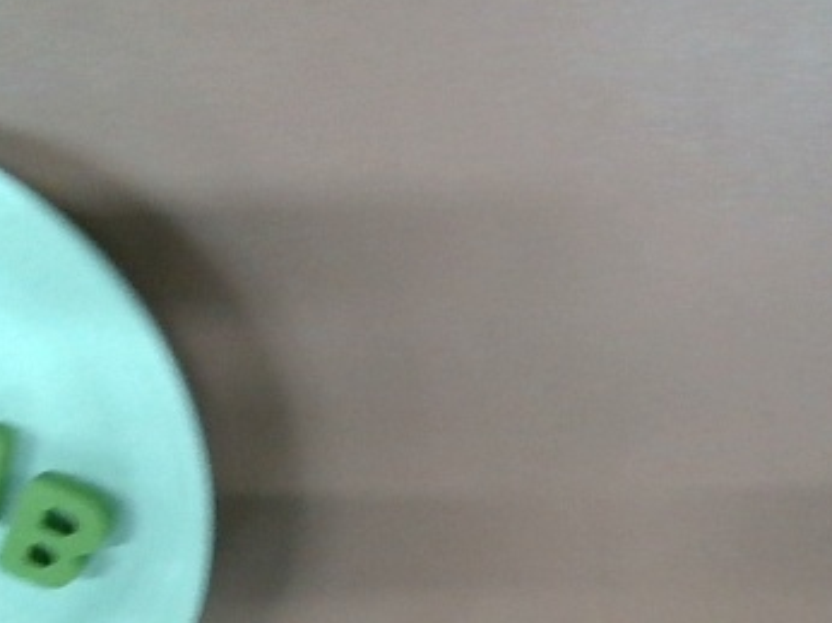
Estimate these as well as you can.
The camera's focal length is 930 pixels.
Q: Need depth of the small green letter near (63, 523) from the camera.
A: 26.2 centimeters
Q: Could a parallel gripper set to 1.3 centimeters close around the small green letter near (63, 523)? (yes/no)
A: no
